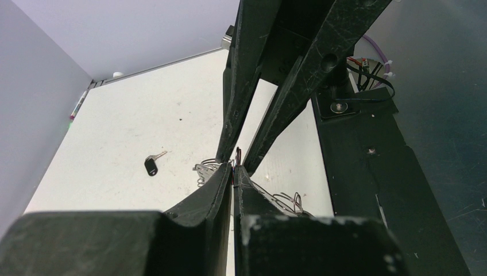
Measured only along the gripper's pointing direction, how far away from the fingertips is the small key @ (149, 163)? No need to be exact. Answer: 22 centimeters
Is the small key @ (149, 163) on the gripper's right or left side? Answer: left
